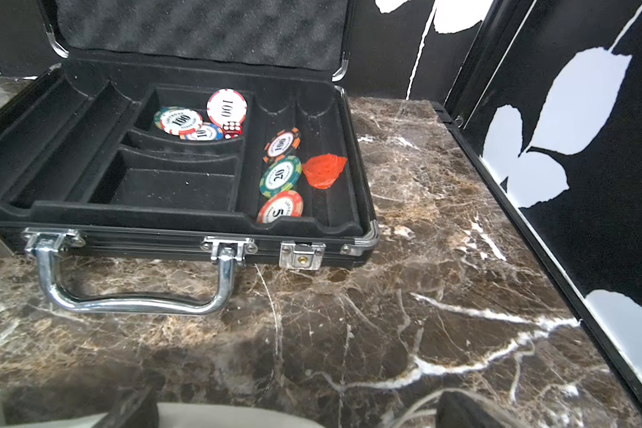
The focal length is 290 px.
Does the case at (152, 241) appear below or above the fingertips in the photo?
Above

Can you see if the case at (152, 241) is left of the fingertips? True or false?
True

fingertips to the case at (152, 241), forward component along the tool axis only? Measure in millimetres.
98 millimetres

